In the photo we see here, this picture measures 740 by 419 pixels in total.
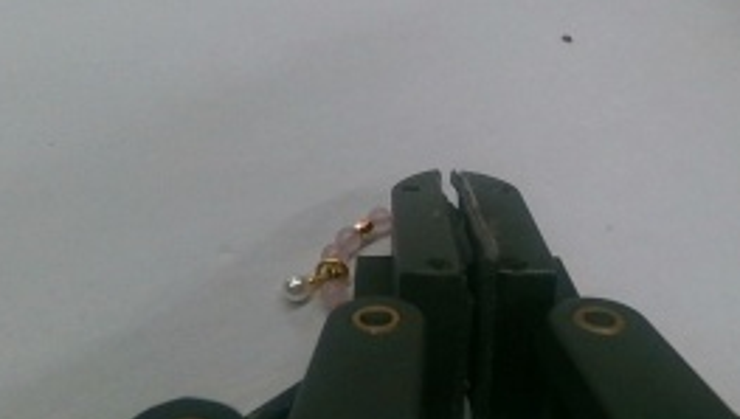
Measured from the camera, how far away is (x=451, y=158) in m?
0.125

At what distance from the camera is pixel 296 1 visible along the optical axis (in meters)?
0.144

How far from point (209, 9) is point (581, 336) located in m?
0.112

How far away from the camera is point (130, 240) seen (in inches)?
4.44

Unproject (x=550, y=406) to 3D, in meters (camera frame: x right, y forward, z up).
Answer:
(0.022, 0.075, -0.025)

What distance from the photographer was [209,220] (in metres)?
0.116

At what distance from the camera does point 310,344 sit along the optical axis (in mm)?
105

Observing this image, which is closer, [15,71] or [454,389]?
[454,389]

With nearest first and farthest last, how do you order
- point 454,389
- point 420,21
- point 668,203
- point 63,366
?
point 454,389, point 63,366, point 668,203, point 420,21

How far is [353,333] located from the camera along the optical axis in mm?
70

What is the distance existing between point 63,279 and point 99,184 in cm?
2.0

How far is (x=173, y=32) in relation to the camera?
0.451ft

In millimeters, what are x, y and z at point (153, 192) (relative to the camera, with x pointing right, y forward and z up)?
(-41, 118, 3)

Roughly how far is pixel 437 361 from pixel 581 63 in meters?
0.091

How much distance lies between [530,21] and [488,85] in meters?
0.024

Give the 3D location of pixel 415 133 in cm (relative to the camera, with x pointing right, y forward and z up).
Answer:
(1.0, 12.8, 1.6)

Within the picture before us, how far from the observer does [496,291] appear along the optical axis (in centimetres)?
7.7

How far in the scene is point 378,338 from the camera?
0.070 m

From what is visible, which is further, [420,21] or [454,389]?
[420,21]

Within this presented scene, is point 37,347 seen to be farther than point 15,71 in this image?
No

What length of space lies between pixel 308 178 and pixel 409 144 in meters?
0.022

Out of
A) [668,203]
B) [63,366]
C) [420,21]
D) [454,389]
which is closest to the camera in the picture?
[454,389]
